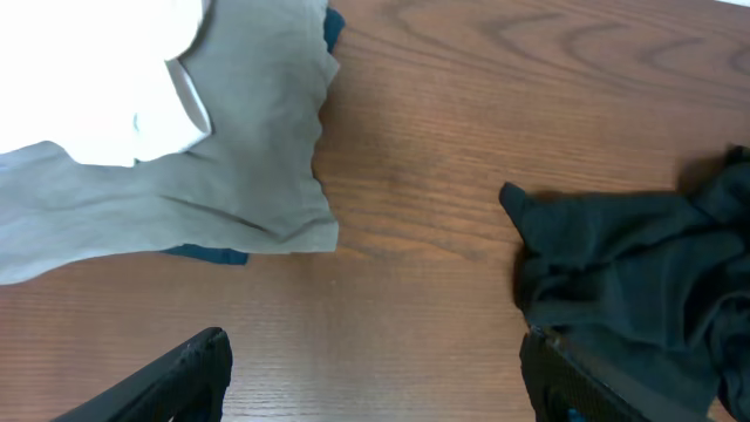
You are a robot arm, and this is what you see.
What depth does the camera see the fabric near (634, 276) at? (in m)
0.354 m.

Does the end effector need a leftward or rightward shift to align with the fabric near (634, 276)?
Right.

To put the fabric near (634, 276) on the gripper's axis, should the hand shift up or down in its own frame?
Down.

